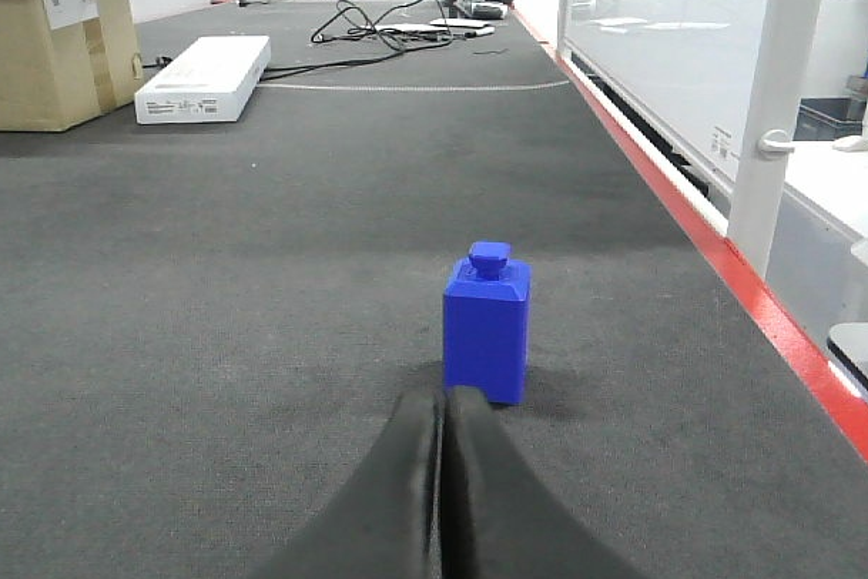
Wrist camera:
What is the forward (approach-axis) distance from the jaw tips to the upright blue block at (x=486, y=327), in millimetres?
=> 250 mm from the fingertips.
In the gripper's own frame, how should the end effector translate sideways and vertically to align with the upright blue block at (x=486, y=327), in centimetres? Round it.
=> The gripper should go 3 cm to the right and 10 cm down.
